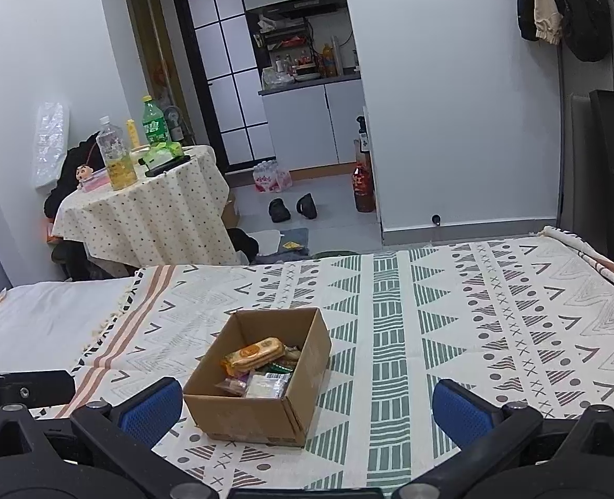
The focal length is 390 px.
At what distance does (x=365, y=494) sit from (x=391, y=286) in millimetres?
754

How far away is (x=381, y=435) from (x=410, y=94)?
149.5 cm

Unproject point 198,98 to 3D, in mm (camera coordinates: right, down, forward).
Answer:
(-1011, -1434, 3373)

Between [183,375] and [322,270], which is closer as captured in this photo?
[183,375]

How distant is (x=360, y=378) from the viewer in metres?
0.57

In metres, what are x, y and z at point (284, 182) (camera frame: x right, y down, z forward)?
(-0.170, -0.509, 2.908)

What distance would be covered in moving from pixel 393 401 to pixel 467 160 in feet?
4.78

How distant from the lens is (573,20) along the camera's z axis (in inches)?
36.51

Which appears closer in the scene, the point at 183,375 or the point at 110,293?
the point at 183,375

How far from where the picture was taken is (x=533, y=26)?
1.16m

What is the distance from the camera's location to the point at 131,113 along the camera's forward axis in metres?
1.77

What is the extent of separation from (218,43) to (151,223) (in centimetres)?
272.9

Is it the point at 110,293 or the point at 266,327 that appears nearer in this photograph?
the point at 266,327

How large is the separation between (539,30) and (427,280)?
3.709ft

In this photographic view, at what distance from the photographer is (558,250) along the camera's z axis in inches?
28.89

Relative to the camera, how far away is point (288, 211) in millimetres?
2444

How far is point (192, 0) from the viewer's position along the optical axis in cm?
293.3

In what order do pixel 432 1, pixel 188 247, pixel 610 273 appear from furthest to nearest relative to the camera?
pixel 432 1 > pixel 188 247 > pixel 610 273

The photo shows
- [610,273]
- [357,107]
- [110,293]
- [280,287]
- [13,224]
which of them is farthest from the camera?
[357,107]

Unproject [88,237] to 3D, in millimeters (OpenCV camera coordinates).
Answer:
(-665, -49, 1056)

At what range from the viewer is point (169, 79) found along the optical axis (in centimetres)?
322.0

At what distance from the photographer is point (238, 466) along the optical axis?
0.45 meters

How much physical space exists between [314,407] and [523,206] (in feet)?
5.46
